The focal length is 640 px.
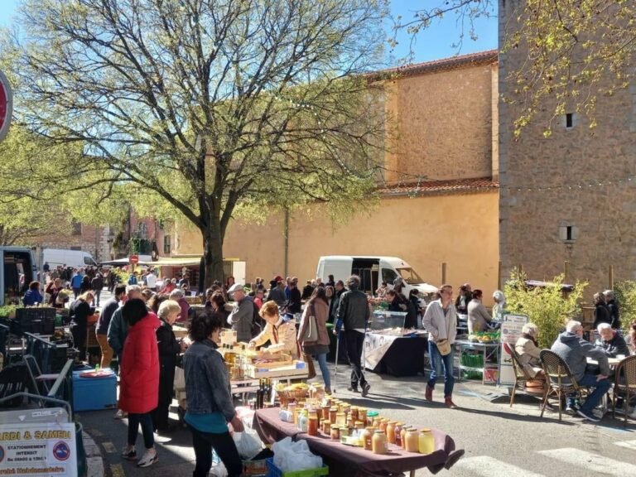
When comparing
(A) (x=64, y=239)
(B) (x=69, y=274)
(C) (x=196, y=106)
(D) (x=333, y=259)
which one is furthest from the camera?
(A) (x=64, y=239)

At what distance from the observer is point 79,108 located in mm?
15812

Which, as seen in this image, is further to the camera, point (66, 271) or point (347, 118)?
point (66, 271)

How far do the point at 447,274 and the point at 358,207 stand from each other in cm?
860

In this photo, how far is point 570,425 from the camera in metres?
7.85

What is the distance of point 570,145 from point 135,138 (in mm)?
13827

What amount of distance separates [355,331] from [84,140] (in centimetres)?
997

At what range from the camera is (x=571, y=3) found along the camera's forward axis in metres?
7.56

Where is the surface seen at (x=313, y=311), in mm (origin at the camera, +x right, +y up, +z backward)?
(-65, -1040, -9070)

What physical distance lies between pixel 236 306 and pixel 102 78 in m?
9.09

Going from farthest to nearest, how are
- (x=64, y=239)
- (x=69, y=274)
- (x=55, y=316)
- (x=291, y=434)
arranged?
(x=64, y=239) > (x=69, y=274) > (x=55, y=316) > (x=291, y=434)

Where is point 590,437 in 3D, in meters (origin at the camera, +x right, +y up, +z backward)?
(3.11, -2.27, -7.29)

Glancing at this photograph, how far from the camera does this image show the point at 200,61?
1669 cm

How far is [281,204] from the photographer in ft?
60.4

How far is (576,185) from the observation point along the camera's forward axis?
21000 mm

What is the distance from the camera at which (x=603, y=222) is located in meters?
20.6

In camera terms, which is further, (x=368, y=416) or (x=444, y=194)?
(x=444, y=194)

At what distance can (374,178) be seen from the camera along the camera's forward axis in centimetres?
1853

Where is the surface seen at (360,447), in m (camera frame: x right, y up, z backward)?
(0.31, -1.50, -4.59)

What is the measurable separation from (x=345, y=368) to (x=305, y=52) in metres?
8.61

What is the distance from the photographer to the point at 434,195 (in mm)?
26422

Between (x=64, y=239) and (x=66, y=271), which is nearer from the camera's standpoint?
(x=66, y=271)

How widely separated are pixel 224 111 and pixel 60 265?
2830cm
